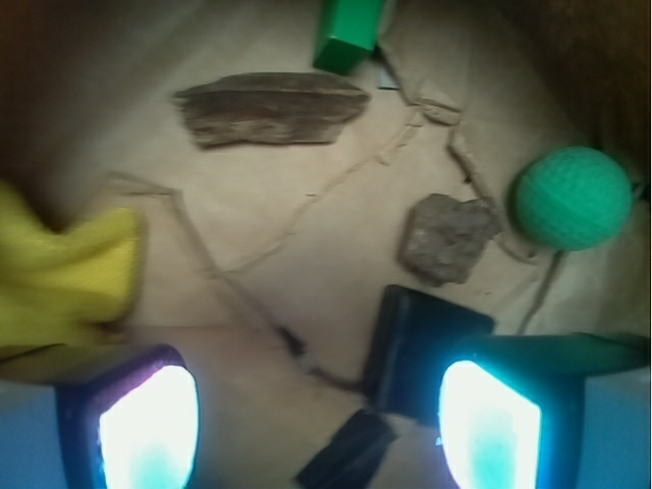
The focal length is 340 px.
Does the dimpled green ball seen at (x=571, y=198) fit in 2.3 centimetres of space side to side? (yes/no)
no
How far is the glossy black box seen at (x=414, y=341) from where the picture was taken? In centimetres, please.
12.5 centimetres, roughly.
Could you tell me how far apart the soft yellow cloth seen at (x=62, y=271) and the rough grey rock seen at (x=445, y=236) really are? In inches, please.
I get 5.1 inches.
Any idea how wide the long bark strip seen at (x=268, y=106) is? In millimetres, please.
Close to 25 millimetres.
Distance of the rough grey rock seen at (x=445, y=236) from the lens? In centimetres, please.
Close to 12.1 centimetres.
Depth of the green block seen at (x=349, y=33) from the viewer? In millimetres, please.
It's 103 millimetres away.
